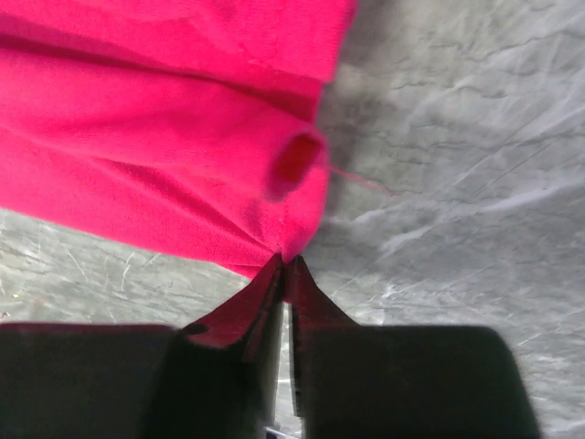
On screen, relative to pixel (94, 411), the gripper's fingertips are higher.
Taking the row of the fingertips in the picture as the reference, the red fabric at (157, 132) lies above it.
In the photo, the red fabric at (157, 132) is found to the left of the gripper.
